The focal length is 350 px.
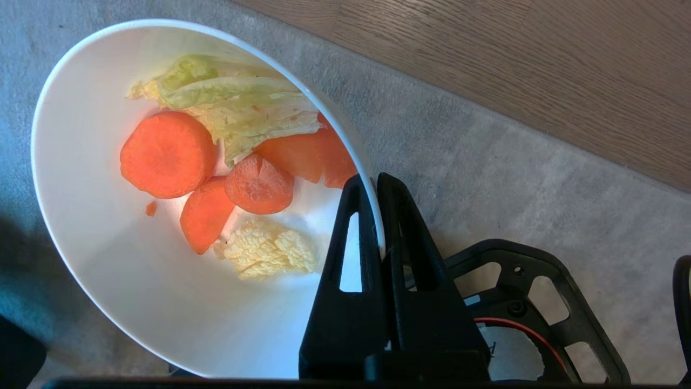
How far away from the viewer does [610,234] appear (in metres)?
0.731

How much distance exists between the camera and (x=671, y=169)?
2.200 ft

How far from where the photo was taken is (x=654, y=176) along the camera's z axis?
0.678 m

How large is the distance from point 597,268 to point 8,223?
1.341 m

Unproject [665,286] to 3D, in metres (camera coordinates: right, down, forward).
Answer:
(0.718, 0.203, 0.774)

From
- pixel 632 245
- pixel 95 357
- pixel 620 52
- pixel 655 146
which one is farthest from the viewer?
pixel 95 357

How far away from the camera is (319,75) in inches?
24.68

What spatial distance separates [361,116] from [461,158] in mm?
212

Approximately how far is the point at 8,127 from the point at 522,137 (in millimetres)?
1020

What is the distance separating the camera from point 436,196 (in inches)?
28.05

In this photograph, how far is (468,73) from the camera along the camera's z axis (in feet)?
2.032

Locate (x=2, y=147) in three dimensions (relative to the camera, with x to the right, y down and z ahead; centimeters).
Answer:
(-71.6, -10.2, 71.3)

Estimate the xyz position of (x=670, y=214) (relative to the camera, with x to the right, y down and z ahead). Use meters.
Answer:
(0.666, 0.038, 0.708)

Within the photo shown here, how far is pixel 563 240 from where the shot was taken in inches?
29.16

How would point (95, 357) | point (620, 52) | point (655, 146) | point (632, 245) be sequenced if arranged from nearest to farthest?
1. point (620, 52)
2. point (655, 146)
3. point (632, 245)
4. point (95, 357)

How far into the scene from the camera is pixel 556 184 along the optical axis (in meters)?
0.692

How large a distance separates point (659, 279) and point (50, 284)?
1.446 meters

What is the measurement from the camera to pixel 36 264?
836mm

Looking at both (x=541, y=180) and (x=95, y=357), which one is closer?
(x=541, y=180)

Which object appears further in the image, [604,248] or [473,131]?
[604,248]

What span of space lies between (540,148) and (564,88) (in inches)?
4.47

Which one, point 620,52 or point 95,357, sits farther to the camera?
point 95,357

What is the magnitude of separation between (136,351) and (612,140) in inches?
48.25
